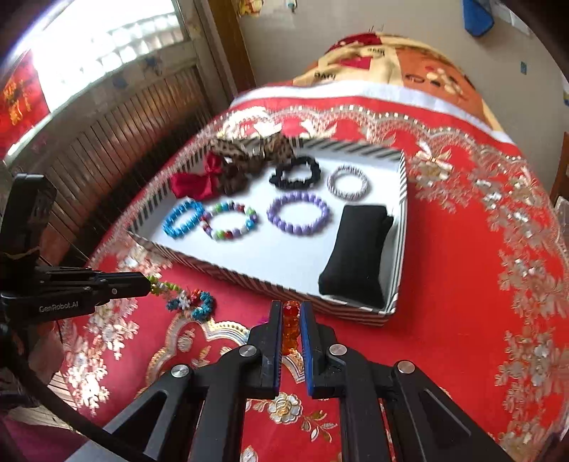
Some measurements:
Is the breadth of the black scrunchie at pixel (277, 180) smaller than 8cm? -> Yep.
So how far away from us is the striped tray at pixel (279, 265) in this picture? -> It's roughly 21.5cm from the lens.
